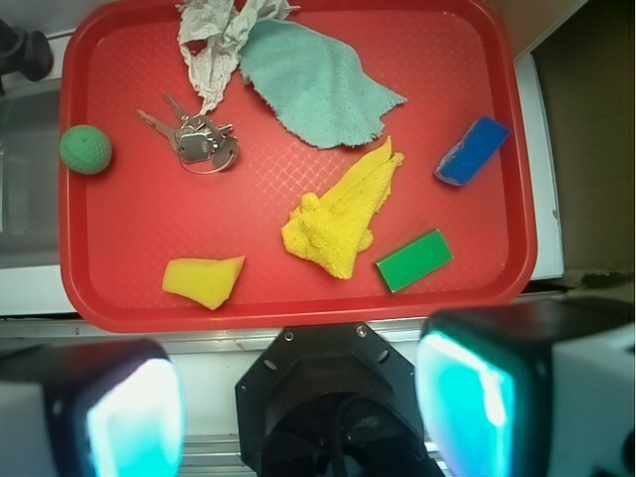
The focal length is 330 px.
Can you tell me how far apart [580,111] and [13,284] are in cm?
54.0

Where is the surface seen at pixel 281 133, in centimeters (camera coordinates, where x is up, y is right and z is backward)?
(9.7, -1.8, -28.8)

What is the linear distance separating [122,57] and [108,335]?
25.4 centimetres

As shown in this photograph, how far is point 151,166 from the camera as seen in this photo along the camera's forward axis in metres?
0.286

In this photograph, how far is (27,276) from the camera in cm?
28.2

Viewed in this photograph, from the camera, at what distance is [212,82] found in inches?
11.29

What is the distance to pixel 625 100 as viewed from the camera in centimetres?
22.1

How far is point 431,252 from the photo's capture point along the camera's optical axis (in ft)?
0.894

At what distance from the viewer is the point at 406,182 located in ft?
0.947

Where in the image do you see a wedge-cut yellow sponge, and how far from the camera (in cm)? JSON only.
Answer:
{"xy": [203, 280], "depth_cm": 26.6}

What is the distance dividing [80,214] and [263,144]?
172mm

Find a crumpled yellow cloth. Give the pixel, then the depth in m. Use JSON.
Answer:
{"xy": [340, 222], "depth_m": 0.271}

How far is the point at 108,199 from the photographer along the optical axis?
0.931 feet

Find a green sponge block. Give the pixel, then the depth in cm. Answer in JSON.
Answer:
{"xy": [413, 261], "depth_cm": 27.2}

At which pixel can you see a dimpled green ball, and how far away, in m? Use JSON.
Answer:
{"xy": [85, 150], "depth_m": 0.258}

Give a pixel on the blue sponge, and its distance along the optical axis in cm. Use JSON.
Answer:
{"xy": [472, 152], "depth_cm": 27.2}

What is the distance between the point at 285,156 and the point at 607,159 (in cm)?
27.2

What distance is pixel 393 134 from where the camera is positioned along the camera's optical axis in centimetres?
29.1

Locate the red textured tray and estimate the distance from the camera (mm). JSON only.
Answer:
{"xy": [297, 307], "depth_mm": 274}

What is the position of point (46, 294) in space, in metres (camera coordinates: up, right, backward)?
(-0.047, -0.232, -0.282)
